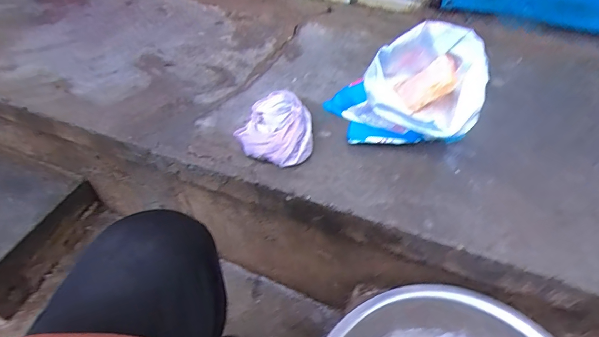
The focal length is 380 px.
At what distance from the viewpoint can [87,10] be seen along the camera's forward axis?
1052 mm

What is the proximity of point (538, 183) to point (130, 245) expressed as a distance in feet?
1.847

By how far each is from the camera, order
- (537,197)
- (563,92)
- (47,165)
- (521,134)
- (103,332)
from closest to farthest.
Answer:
(103,332), (537,197), (521,134), (563,92), (47,165)

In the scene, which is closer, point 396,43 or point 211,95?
point 396,43

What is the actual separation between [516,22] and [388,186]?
0.516m

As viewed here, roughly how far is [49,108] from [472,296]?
0.807 m

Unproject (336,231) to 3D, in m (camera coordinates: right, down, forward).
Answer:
(0.058, 0.100, 0.604)

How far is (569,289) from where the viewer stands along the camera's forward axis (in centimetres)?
47.9

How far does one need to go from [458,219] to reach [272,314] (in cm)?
46.6

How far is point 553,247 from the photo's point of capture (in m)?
0.504

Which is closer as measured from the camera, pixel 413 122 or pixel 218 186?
pixel 413 122

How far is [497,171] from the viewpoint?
0.587m

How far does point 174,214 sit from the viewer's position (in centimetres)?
42.5

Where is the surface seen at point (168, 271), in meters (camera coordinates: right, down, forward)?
(-0.125, 0.098, 0.365)

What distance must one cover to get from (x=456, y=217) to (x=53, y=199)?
84.5cm

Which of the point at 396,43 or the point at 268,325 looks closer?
the point at 396,43

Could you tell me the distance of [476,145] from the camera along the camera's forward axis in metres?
0.616

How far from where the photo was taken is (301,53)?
808mm

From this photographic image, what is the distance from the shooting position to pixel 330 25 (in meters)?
0.874

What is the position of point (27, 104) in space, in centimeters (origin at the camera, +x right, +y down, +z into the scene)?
(-53.3, -12.5, 75.1)

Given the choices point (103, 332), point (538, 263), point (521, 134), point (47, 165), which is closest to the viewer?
point (103, 332)

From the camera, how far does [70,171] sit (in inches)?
35.60

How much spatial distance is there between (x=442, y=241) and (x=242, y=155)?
329 mm
